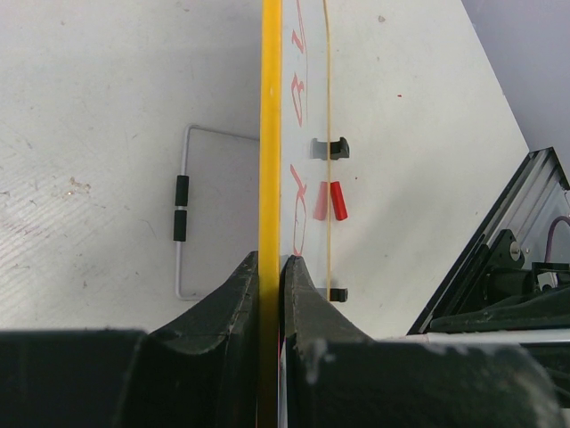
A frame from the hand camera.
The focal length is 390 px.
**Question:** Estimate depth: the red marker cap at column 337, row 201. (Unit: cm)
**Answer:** Approx. 41.6cm

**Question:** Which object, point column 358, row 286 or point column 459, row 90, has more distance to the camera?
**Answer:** Point column 459, row 90

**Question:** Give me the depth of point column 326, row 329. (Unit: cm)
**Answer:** Approx. 7.8cm

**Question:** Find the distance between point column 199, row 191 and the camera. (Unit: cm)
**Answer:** Approx. 34.3cm

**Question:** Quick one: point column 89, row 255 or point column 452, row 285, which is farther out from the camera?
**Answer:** Point column 452, row 285

